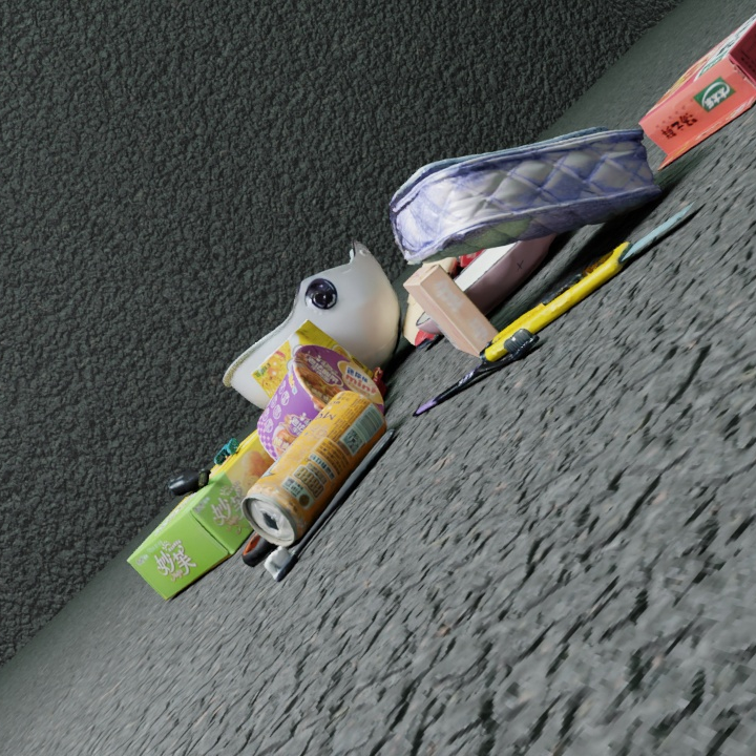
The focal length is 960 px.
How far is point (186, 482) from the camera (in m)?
1.081
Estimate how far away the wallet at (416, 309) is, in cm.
118.8
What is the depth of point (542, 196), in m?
0.748
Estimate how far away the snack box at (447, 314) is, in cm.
86.3
